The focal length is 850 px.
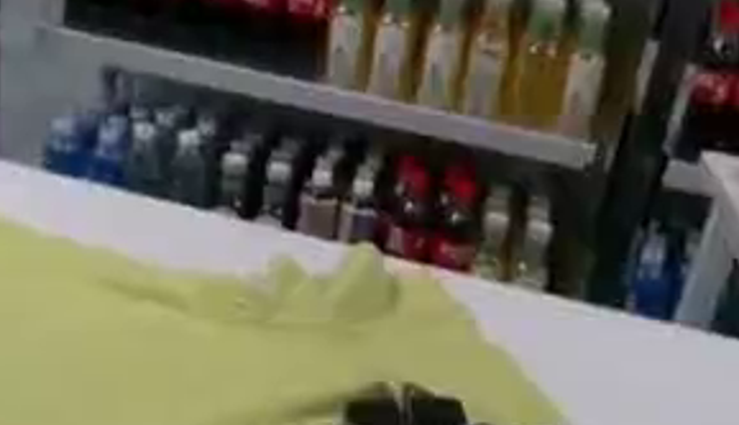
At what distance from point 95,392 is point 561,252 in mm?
1034

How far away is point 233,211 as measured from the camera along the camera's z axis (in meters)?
1.381

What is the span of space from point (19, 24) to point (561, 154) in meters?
0.841

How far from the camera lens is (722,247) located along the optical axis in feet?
3.573

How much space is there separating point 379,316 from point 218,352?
0.355ft

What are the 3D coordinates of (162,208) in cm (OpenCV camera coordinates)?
(-14.5, -0.2, 59.7)

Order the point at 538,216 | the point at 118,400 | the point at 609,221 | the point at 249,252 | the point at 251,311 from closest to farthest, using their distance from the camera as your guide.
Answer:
the point at 118,400, the point at 251,311, the point at 249,252, the point at 609,221, the point at 538,216

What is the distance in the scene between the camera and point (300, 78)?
128.6cm

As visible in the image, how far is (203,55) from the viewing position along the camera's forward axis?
4.216 ft

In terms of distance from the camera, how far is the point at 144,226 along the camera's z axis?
22.46 inches

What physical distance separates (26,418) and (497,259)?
1022 millimetres

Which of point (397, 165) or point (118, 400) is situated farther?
point (397, 165)

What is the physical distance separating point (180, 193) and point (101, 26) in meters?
0.285

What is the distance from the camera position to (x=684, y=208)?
134.9 cm

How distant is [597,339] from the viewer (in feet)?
1.769

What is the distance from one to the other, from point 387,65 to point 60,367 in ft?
3.064

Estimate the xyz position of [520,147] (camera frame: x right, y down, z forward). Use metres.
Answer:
(0.225, -0.096, 1.263)

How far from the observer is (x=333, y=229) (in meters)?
1.347

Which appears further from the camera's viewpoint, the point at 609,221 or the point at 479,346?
the point at 609,221

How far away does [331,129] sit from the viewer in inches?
59.87

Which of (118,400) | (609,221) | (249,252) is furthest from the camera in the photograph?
(609,221)

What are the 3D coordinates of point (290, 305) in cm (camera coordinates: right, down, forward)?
(-4.7, 5.5, 50.2)

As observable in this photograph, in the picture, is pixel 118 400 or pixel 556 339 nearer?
pixel 118 400
